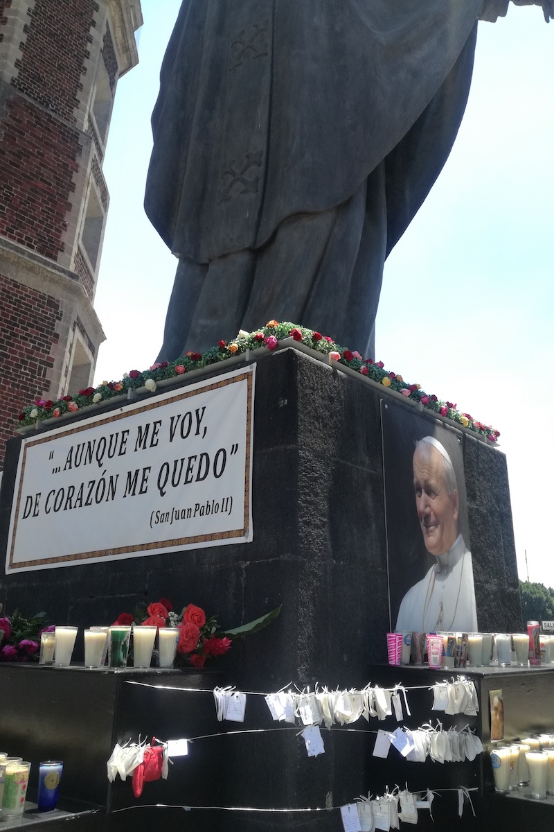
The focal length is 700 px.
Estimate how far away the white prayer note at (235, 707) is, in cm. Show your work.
Opposite edges: (236, 692), (236, 722)
True size ≈ 13.3 cm
Apparent size = 722 - 692 = 30 px
Distance from the camera = focal length × true size / apparent size = 700 × 13.3 / 30 = 310.3 cm
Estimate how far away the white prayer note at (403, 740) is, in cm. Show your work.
Opposite edges: (394, 730), (412, 750)
True size ≈ 11.7 cm
Apparent size = √((412 - 394)² + (750 - 730)²) = 27 px
Distance from the camera = focal length × true size / apparent size = 700 × 11.7 / 27 = 303.3 cm
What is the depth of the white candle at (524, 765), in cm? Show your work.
Opposite edges: (524, 744), (523, 786)
True size ≈ 19.6 cm
Apparent size = √((524 - 523)² + (786 - 744)²) = 42 px
Distance from the camera = focal length × true size / apparent size = 700 × 19.6 / 42 = 326.7 cm
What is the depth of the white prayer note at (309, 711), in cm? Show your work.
Opposite edges: (305, 694), (313, 725)
True size ≈ 14.2 cm
Apparent size = √((313 - 305)² + (725 - 694)²) = 32 px
Distance from the camera = focal length × true size / apparent size = 700 × 14.2 / 32 = 310.6 cm
